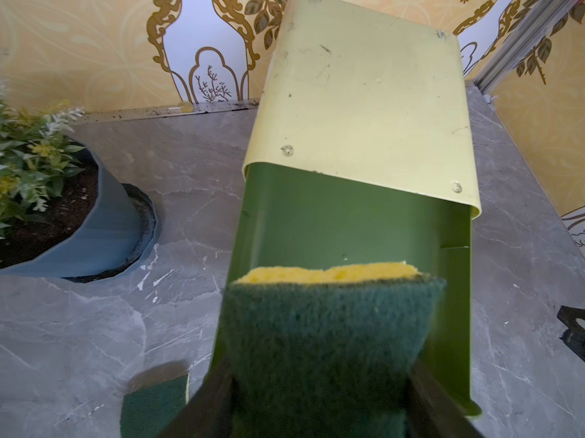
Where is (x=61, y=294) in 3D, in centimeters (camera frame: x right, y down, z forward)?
(-29.0, 8.9, 34.4)

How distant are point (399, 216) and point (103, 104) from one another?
50.9 centimetres

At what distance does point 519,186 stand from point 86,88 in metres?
0.815

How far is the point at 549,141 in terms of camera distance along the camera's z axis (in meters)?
0.489

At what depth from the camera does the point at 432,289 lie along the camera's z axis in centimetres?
6.4

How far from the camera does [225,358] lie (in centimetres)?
8.3

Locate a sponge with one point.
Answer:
[328,326]

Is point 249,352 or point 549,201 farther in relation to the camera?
point 549,201

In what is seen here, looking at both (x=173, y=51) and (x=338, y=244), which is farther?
(x=173, y=51)

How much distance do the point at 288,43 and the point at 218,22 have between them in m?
0.230

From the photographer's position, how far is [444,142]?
194 mm

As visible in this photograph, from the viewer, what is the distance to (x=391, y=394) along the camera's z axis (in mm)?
72

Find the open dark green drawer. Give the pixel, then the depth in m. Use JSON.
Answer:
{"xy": [343, 223], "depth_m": 0.239}

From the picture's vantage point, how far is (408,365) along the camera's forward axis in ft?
0.230

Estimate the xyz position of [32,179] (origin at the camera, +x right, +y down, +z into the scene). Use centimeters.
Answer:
(-20.9, -3.0, 22.1)

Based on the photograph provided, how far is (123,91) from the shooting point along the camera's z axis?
43.4 cm

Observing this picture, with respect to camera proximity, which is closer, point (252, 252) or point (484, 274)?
point (252, 252)

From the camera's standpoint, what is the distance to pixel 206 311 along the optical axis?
1.143 ft

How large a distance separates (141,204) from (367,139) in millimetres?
347
